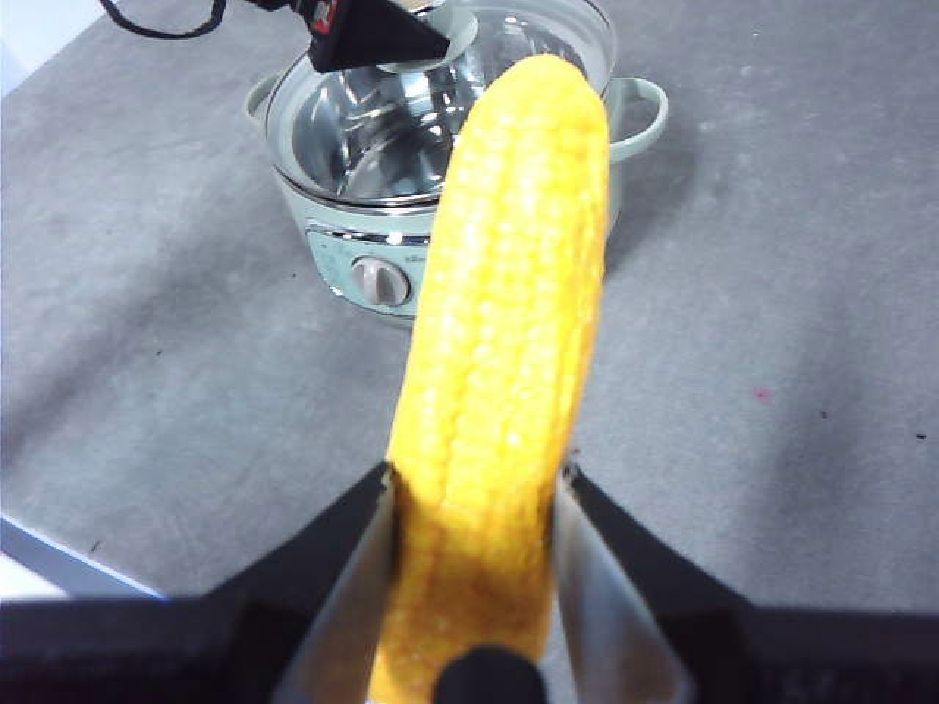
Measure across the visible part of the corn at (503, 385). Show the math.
Real size ≈ 3.2 cm
Edges: (406, 370), (579, 398)
Size in pixels = √((579 − 406)² + (398 − 370)²) = 175 px
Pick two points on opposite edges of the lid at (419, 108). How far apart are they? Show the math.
Real size ≈ 23.9 cm
Edges: (275, 165), (612, 33)
Size in pixels = √((612 − 275)² + (165 − 33)²) = 362 px
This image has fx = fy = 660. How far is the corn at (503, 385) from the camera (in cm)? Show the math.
Depth = focal length × real size / size in pixels = 660 × 3.2 / 175 = 12.1 cm
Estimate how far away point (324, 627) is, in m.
0.08
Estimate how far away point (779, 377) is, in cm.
42.6
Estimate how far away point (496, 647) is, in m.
0.10
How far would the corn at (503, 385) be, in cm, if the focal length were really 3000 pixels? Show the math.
Depth = focal length × real size / size in pixels = 3000 × 3.2 / 175 = 54.9 cm
